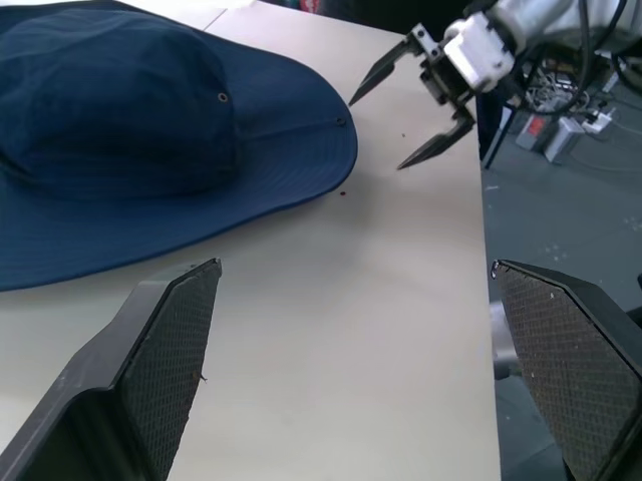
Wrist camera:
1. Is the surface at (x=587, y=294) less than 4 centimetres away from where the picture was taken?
Nope
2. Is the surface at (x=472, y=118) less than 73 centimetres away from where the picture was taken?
Yep
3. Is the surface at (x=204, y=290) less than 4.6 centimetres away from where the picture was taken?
Nope
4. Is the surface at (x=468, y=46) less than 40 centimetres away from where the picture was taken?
Yep
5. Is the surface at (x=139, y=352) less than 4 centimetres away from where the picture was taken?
Nope
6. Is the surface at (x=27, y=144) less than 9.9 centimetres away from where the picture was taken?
Nope
